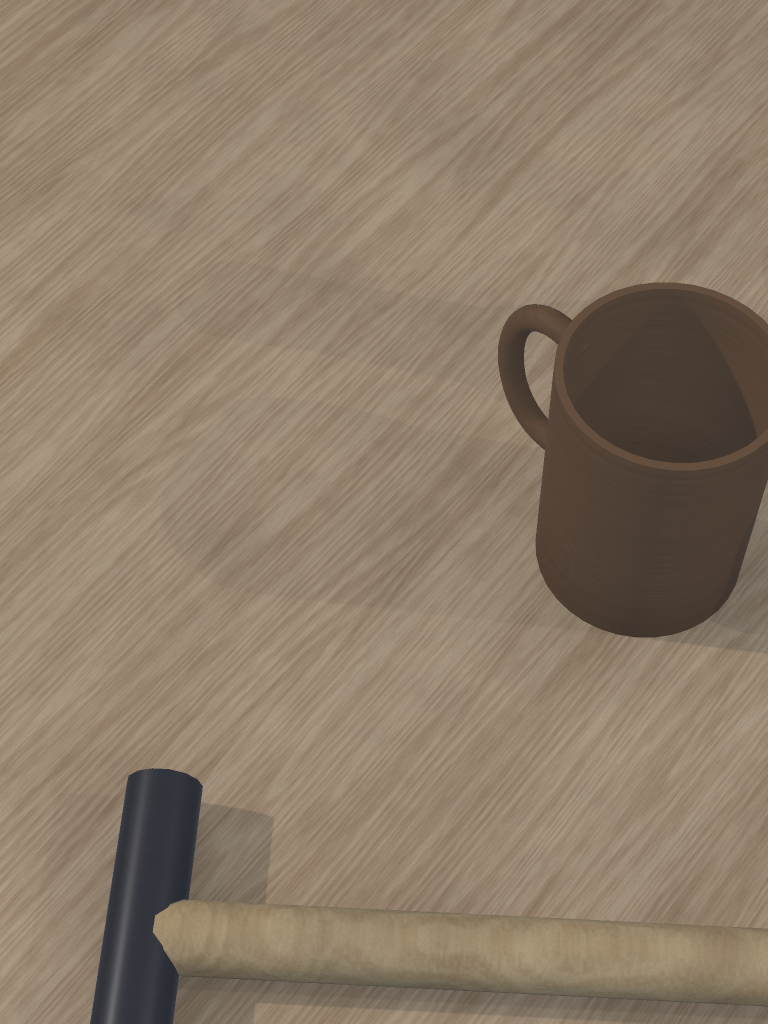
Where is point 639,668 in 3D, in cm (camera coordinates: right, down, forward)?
(9.6, 5.9, 63.3)

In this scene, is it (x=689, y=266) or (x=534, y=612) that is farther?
(x=689, y=266)

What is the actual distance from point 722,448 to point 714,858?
0.155 m

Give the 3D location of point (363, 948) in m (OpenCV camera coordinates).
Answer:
(-0.007, 0.142, 0.550)

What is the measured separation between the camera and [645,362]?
624mm

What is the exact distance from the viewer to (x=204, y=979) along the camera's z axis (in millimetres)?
571

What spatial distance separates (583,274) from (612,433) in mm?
109

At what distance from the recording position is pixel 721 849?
0.593 meters

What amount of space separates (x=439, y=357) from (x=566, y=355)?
0.141 m

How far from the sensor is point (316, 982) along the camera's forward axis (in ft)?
1.834

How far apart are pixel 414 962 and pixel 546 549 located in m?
0.168

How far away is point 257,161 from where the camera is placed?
2.563 ft

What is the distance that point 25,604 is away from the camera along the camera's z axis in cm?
65.3

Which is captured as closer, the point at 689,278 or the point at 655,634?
the point at 655,634

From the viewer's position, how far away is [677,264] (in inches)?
29.21

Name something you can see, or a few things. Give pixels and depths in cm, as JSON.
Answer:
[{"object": "mug", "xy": [653, 404], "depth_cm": 64.5}]

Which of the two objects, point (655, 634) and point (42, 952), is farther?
point (655, 634)

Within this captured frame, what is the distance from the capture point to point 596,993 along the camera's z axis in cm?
55.1
